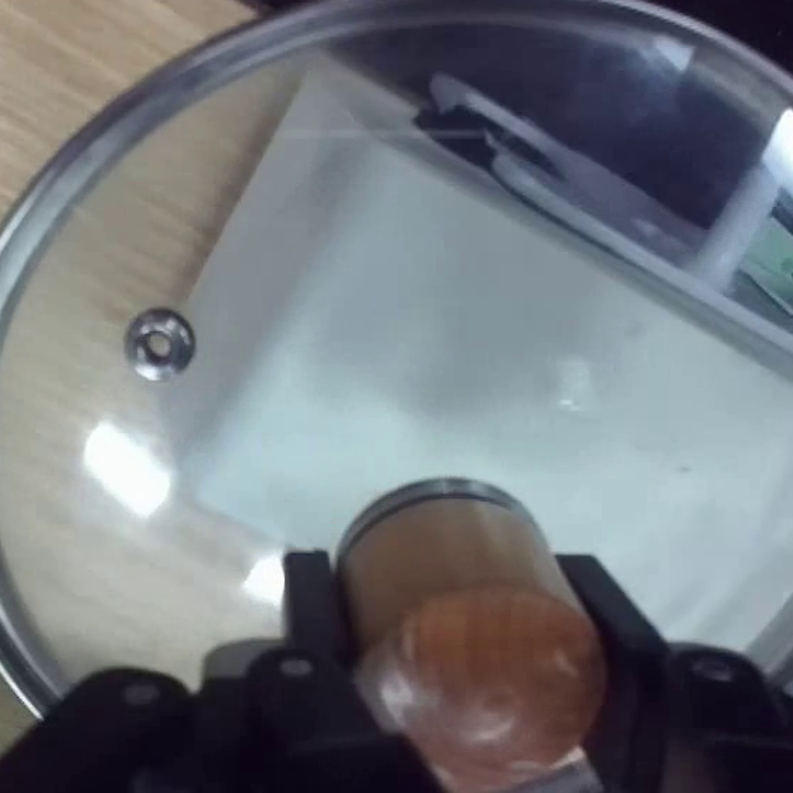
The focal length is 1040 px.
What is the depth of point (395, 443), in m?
0.22
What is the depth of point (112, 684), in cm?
11.9
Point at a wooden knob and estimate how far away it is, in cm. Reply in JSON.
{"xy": [485, 676], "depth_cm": 13.8}
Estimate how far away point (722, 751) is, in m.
0.10
